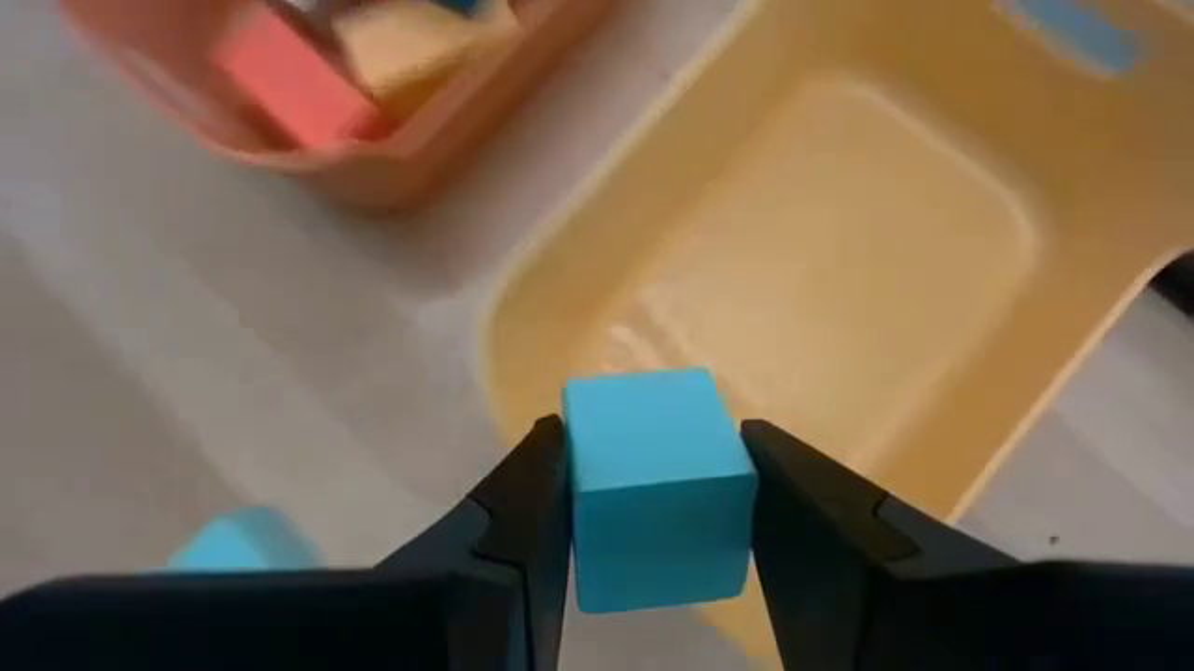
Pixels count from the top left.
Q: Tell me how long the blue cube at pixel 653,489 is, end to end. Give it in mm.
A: 39 millimetres.
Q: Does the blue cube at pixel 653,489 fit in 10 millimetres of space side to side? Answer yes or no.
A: No.
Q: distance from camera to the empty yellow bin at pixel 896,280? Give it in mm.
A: 227 millimetres.
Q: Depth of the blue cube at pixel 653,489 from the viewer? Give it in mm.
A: 87 millimetres.
